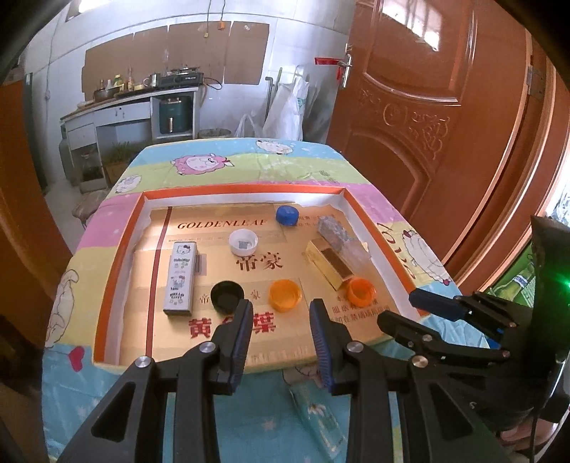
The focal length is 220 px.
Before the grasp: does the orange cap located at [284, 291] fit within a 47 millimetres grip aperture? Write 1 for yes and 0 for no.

1

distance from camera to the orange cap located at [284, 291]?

about 7.8 inches

